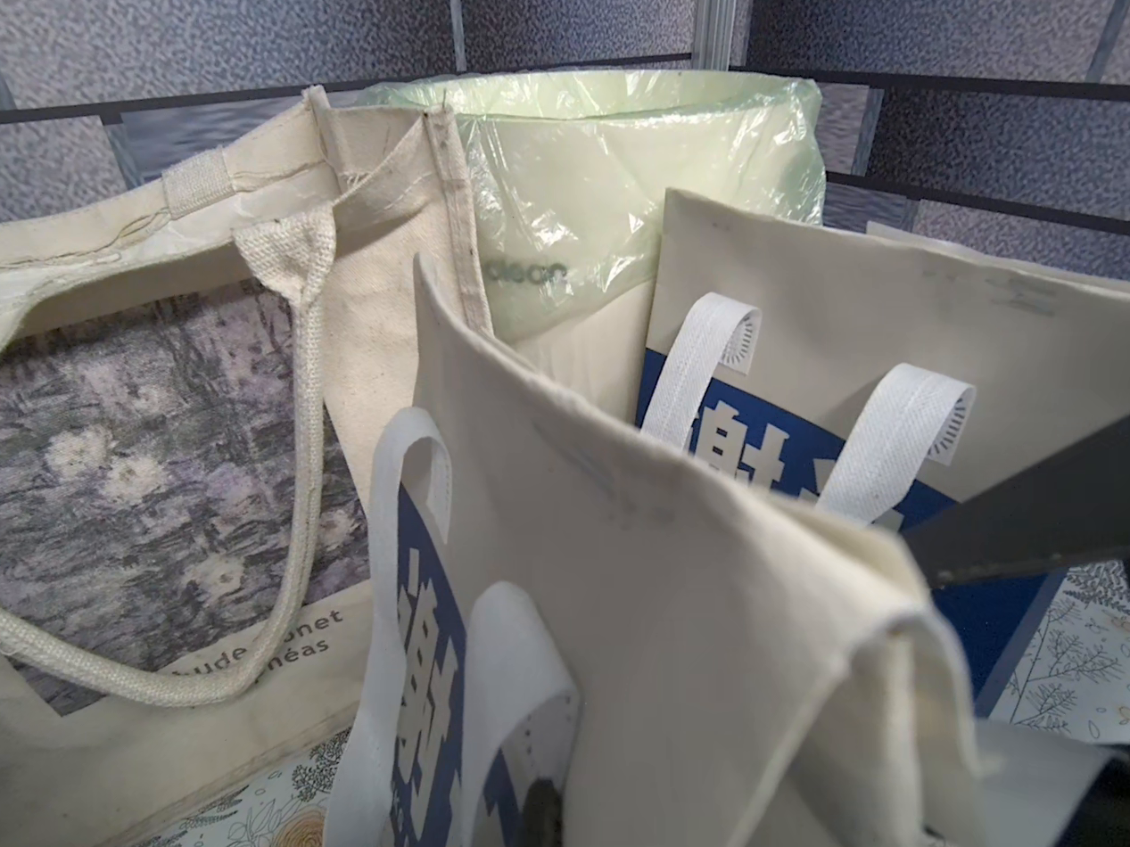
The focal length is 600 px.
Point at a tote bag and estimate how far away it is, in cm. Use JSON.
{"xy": [111, 480], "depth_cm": 27.1}
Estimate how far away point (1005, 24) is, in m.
0.523
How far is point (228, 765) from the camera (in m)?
0.343
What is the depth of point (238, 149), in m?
0.345
